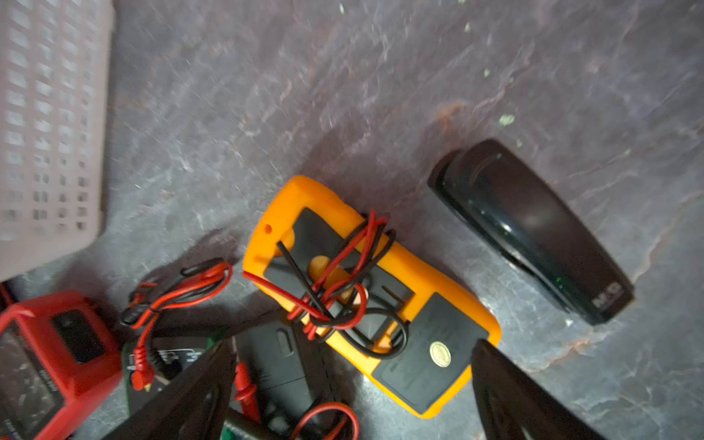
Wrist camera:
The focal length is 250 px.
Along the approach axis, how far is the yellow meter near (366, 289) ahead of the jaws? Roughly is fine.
0.04m.
